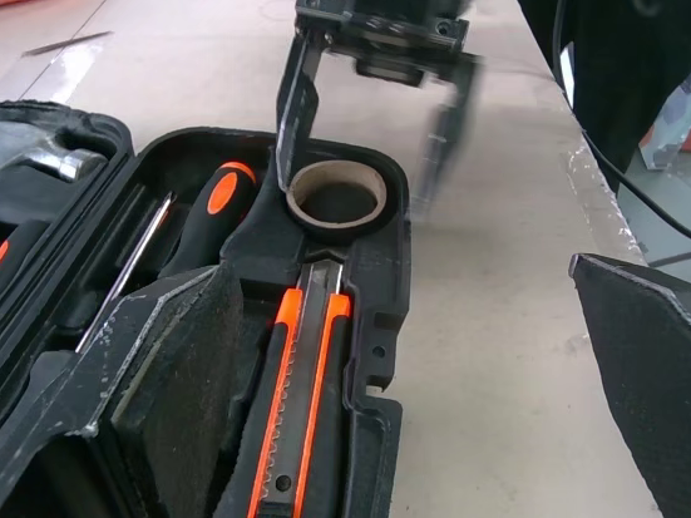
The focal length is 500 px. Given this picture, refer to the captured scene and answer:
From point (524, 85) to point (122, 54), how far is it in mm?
294

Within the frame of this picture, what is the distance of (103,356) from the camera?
6.3cm

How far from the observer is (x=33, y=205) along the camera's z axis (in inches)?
8.60

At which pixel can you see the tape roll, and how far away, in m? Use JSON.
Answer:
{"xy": [335, 196], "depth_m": 0.240}

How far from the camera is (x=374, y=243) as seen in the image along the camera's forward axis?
0.728 feet

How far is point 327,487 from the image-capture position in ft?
0.515

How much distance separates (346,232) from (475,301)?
0.066 meters

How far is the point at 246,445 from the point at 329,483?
2.9cm

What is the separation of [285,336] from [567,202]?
0.179 m

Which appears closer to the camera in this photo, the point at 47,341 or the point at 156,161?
the point at 47,341

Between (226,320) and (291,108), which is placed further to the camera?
(291,108)

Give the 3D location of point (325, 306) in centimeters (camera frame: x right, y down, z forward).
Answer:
(-0.8, 1.9, 20.2)

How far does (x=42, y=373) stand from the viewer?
164 millimetres

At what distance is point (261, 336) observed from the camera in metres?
0.191

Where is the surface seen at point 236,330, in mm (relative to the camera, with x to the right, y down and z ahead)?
(-21, 14, 98)

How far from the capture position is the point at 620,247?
9.83 inches

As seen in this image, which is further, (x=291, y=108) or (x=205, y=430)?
(x=291, y=108)

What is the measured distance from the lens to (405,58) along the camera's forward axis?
22.9cm
